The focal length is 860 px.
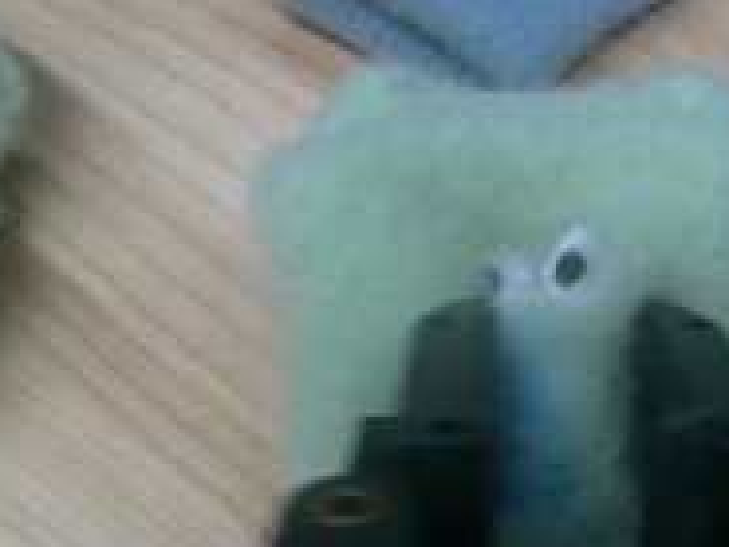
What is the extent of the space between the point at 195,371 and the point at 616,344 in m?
0.064

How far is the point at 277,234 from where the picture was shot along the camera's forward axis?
9.9cm

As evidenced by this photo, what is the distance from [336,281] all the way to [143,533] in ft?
0.151

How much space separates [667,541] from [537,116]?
1.98 inches

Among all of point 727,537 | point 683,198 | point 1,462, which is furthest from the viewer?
point 1,462

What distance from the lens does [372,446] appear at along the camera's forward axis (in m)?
0.074

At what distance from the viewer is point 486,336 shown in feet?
0.277

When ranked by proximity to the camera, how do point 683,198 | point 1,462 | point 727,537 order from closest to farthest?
point 727,537
point 683,198
point 1,462

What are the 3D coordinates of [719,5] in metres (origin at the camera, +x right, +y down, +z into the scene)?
(0.065, -0.049, 0.153)

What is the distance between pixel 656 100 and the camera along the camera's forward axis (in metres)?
0.098

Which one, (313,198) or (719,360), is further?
(313,198)

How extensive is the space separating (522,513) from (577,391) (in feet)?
0.045

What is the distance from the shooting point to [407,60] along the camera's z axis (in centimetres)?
14.3

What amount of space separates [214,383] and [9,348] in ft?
0.104

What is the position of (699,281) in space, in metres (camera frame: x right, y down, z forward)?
(0.037, 0.001, 0.090)

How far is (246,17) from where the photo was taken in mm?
164

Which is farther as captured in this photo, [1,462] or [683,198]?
[1,462]

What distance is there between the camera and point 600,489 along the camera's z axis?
82 mm

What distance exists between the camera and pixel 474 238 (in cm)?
9.6

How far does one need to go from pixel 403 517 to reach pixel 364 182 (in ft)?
0.144

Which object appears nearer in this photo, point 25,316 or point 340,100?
point 340,100

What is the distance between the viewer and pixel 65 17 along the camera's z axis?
169mm

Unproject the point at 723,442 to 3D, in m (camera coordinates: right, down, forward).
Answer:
(0.029, 0.014, 0.065)
